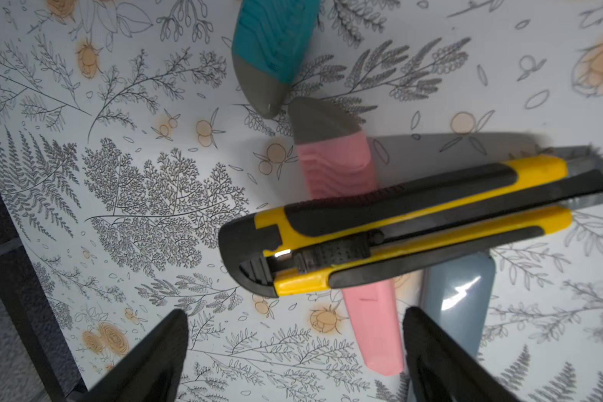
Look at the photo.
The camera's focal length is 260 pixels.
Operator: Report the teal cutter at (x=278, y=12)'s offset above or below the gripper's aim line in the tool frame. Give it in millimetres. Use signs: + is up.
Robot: 95
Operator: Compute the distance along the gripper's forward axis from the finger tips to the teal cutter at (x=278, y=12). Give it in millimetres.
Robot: 65
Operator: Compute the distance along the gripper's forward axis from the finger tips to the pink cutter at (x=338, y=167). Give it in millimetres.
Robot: 46
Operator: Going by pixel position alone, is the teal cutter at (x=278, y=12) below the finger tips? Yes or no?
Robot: No.
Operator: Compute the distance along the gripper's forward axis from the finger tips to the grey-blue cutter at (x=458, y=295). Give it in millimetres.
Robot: 25
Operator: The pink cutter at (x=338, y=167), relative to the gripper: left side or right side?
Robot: right
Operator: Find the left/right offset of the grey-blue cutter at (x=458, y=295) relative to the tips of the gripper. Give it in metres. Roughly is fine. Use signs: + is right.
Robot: 0.08
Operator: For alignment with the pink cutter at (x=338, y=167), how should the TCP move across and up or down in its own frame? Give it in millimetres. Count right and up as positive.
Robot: (21, 36)
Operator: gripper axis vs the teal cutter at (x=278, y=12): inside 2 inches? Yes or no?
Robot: No.
